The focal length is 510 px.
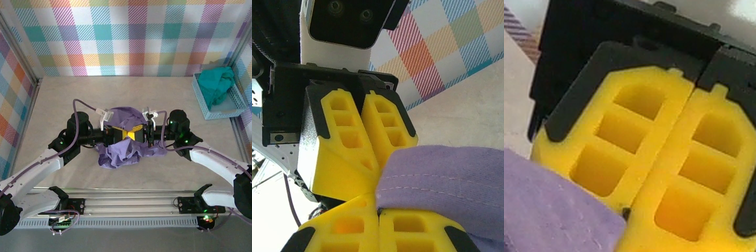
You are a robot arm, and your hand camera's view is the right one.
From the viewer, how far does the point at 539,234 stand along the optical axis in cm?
8.6

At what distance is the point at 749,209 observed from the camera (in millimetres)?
109

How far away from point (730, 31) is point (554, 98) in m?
0.057

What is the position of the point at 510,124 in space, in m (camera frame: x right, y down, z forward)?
(-0.133, -0.002, 0.557)

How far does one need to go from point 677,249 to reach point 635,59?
0.169ft

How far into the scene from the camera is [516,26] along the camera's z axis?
73.9cm

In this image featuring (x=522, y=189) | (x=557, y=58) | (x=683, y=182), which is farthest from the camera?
(x=557, y=58)

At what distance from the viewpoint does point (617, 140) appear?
11.8 centimetres

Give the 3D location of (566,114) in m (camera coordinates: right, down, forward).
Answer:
(-0.015, -0.003, 0.115)

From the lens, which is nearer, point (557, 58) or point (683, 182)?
point (683, 182)

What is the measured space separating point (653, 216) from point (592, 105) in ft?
0.098

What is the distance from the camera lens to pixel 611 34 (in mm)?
150

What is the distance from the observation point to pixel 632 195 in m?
0.106

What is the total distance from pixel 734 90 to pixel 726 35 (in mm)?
27

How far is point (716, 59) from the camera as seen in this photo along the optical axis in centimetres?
13.7

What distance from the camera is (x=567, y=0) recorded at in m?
0.148

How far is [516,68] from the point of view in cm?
63.5

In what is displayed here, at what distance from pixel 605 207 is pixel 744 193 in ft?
0.100

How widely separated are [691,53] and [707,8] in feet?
0.063

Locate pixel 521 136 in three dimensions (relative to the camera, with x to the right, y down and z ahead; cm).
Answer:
(-12.1, 1.2, 56.2)

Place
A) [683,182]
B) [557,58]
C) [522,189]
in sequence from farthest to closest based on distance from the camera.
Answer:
[557,58] → [683,182] → [522,189]

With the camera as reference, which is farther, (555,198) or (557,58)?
(557,58)
